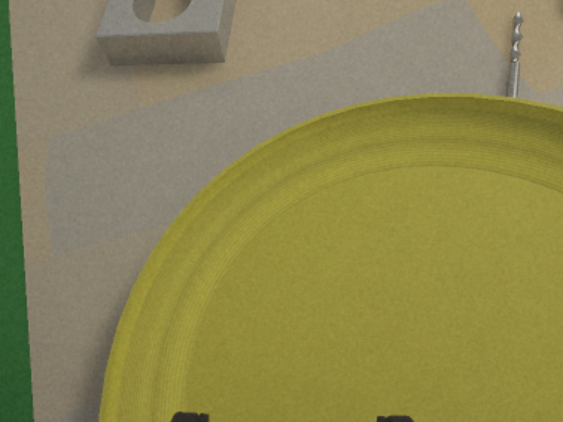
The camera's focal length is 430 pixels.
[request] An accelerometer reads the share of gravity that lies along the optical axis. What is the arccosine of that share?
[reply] about 30 degrees
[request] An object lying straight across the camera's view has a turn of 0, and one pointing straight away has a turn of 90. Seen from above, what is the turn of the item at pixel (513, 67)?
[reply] about 75 degrees
